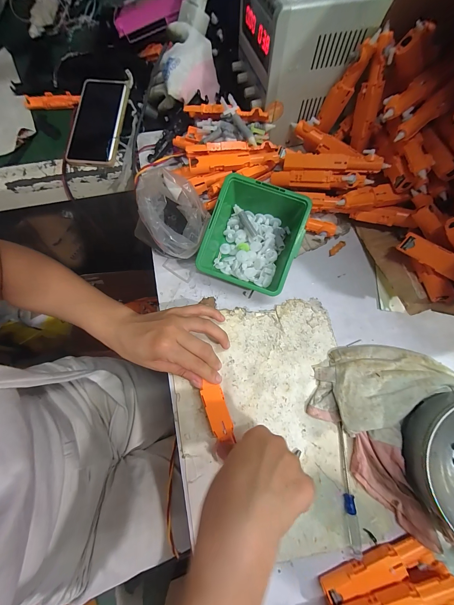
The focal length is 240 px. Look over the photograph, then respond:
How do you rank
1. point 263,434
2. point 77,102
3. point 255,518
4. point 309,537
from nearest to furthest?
point 255,518, point 263,434, point 309,537, point 77,102

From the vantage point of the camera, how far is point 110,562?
31.4 cm

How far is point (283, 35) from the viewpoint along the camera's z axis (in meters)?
0.25

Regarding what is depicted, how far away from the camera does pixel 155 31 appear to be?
408mm

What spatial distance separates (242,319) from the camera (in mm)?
317

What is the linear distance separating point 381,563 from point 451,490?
100 mm

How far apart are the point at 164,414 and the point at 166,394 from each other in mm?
40

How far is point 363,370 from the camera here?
0.29m

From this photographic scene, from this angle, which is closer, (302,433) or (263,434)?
(263,434)

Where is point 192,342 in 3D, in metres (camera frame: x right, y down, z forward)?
(-0.036, 0.043, 0.254)

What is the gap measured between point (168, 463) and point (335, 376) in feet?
0.90

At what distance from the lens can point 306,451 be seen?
28.0 centimetres

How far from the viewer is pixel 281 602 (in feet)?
0.80

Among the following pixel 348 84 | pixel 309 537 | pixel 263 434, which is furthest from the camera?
pixel 348 84

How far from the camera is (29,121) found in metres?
0.43

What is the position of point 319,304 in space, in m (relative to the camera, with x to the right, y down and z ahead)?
(0.125, 0.004, 0.324)

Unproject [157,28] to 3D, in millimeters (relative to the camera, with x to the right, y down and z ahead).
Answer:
(-116, -460, 407)

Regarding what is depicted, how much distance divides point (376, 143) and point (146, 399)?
1.704 ft

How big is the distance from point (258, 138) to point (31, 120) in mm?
421

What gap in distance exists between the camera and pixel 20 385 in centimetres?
22.7

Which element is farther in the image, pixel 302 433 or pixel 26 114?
pixel 26 114

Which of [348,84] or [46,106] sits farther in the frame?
[46,106]

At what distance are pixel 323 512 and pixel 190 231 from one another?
1.181ft
